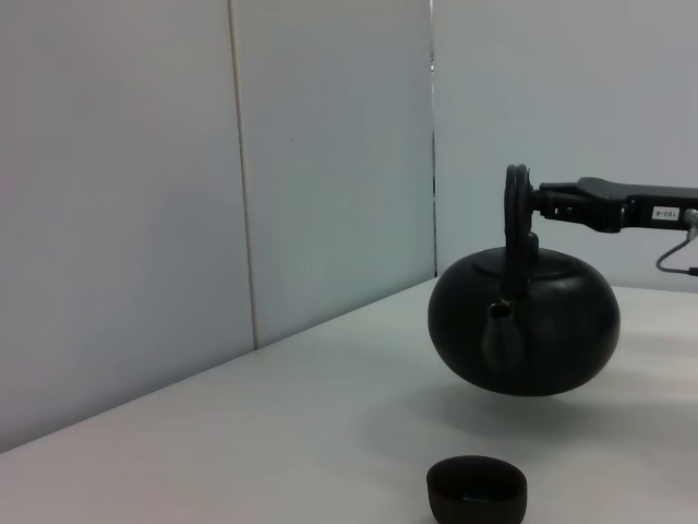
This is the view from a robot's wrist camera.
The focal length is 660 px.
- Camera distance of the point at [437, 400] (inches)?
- The depth of the point at [437, 400] is 20.9 inches.
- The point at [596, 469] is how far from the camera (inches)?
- The z-distance from the camera to the point at [596, 469] is 16.1 inches.
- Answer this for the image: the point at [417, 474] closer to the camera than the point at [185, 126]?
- Yes.
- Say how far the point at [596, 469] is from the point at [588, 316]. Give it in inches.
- The Euclidean distance from the point at [596, 469] to the point at [588, 316] measures 3.7 inches.
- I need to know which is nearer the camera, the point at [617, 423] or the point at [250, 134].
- Of the point at [250, 134] and the point at [617, 423], the one nearer the lens is the point at [617, 423].
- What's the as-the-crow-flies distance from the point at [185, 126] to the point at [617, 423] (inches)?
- Straight-line distance, the point at [185, 126] to the point at [617, 423]: 16.6 inches.
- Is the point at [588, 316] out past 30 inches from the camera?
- No.
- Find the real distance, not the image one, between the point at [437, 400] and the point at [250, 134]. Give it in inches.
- The Euclidean distance from the point at [437, 400] to the point at [250, 134] measures 12.3 inches.
